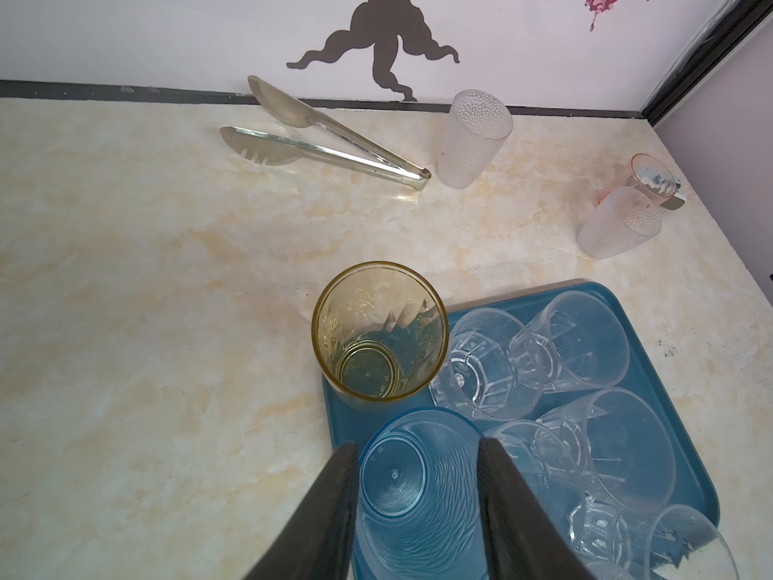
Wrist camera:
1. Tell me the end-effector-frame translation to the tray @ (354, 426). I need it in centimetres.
5.4 centimeters to the left; 15.4 centimeters down; 14.2 centimeters forward.
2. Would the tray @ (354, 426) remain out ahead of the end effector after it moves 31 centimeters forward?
No.
